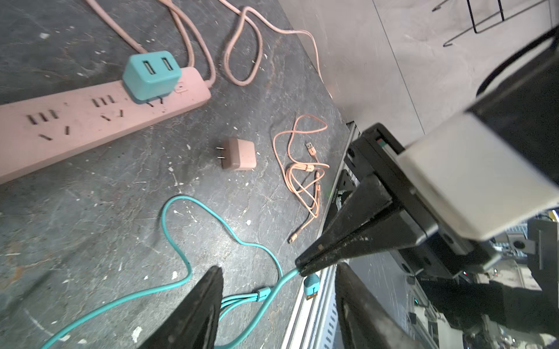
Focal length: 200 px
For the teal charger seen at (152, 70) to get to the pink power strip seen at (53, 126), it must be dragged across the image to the left.
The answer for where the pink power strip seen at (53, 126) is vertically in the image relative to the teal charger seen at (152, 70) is down.
